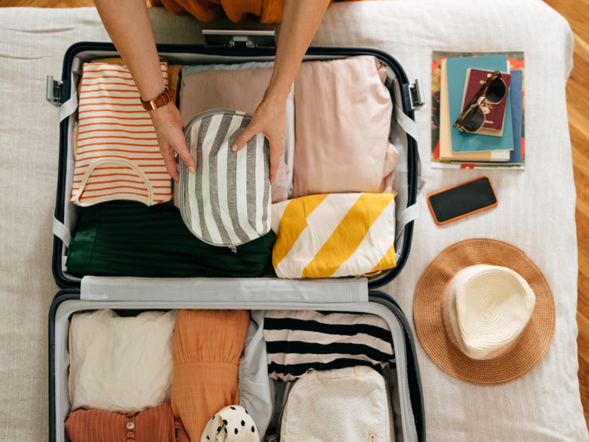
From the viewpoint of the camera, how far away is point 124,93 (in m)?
1.08

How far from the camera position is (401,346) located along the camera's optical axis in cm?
106

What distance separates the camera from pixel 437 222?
1188 mm

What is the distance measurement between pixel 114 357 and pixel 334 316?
0.54m

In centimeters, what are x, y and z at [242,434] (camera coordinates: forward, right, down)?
(104, -12, 48)

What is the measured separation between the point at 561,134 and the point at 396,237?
1.77ft

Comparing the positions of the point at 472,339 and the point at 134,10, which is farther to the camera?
the point at 472,339

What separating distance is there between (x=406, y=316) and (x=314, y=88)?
62 cm

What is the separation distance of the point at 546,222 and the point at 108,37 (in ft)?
4.16

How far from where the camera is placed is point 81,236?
42.2 inches

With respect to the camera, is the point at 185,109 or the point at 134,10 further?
the point at 185,109

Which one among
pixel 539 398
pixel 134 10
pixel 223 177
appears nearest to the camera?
pixel 134 10

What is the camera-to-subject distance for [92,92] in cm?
108

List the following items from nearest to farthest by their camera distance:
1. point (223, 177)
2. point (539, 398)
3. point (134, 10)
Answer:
point (134, 10) < point (223, 177) < point (539, 398)

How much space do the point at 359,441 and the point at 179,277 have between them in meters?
0.56

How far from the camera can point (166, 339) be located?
3.62 ft

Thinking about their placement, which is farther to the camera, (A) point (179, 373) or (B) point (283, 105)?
(A) point (179, 373)

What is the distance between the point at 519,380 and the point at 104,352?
101 cm

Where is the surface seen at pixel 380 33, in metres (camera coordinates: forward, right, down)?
(1.23, 0.23, -0.51)

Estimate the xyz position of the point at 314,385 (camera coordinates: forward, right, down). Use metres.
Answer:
(1.09, 0.05, 0.39)

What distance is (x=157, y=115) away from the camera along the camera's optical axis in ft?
2.89

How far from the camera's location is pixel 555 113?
121 centimetres

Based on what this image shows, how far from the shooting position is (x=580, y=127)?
1.51 metres
